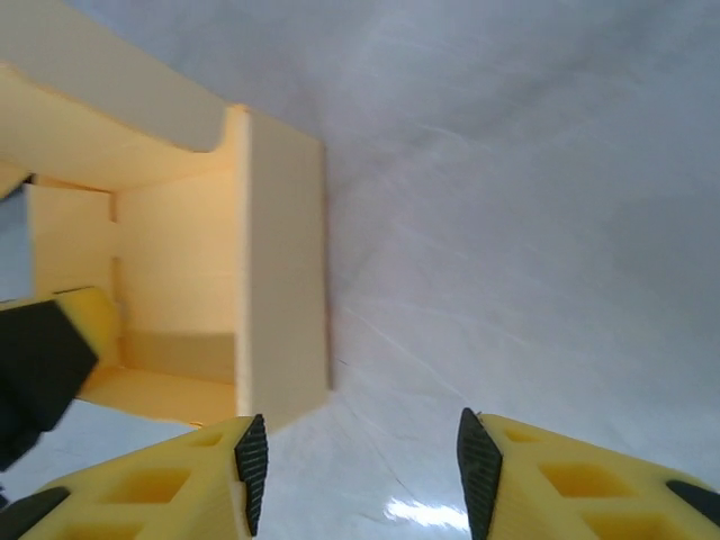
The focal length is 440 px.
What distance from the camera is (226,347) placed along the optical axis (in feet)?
0.666

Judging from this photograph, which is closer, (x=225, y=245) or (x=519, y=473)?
(x=519, y=473)

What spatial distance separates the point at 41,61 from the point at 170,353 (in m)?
0.156

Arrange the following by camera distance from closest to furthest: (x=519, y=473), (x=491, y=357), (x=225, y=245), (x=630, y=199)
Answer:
(x=519, y=473) → (x=630, y=199) → (x=491, y=357) → (x=225, y=245)

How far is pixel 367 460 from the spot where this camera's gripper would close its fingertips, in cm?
8.3

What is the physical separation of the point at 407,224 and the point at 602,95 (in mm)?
67

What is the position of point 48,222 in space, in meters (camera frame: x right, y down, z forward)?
(-0.152, -0.025, 0.218)

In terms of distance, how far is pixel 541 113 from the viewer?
0.416ft

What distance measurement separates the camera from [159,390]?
0.205 m

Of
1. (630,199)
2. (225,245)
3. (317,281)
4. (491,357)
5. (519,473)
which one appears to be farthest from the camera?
(225,245)

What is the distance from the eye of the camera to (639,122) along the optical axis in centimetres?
11.4

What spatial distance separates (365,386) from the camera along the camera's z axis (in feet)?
0.543

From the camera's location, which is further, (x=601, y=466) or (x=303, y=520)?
(x=303, y=520)

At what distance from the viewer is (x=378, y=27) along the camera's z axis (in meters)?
0.153

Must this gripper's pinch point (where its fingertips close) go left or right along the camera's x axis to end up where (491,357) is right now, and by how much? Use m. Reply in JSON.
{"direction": "right", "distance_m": 0.042}

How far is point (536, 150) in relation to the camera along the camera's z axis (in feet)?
0.421

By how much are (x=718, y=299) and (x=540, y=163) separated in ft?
0.184

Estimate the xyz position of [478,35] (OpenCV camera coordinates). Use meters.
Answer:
(0.038, -0.073, 0.135)

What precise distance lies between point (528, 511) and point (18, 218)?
0.383 m

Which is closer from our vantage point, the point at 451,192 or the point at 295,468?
the point at 451,192

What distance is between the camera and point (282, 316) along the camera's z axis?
14.9cm

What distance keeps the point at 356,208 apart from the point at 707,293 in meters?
0.106

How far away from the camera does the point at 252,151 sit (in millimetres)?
137

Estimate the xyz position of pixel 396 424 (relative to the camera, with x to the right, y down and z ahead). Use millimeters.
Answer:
(15, 55, 159)

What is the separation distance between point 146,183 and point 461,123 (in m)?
0.163

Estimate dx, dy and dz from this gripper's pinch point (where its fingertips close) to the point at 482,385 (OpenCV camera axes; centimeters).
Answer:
(3.9, 0.1, 4.9)

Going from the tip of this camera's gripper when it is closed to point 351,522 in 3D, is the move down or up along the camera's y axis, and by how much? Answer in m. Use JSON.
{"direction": "down", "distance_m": 0.064}
